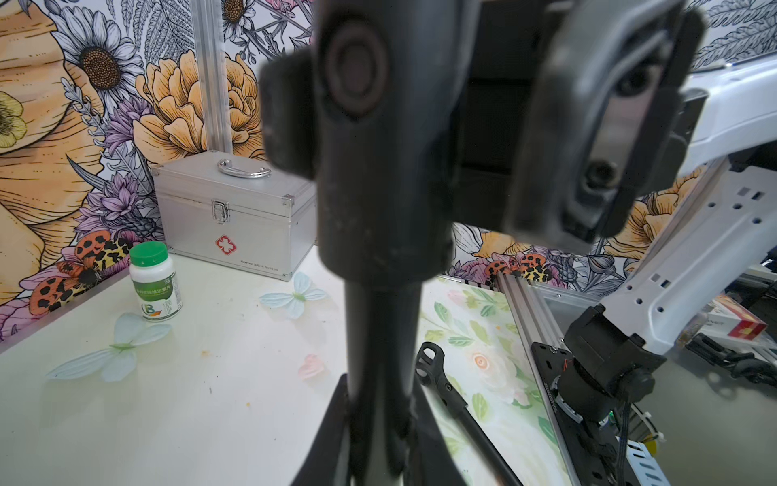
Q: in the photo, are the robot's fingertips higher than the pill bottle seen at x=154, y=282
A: No.
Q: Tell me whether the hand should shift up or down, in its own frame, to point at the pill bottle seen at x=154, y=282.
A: You'd move down.
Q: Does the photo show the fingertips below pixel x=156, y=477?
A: No.
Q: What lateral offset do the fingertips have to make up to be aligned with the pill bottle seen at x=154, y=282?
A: It comes to 315 mm to the left.
